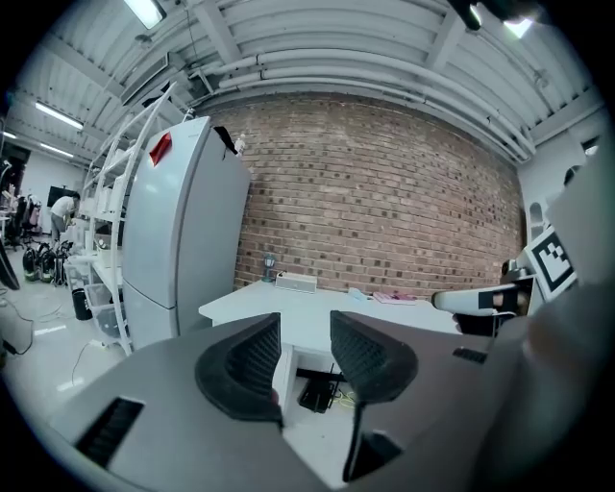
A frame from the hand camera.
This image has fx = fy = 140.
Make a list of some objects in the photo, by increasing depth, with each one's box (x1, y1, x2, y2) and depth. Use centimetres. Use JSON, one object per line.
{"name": "pink notebook", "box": [373, 292, 417, 305], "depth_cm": 78.0}
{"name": "white box", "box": [275, 272, 317, 293], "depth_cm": 85.0}

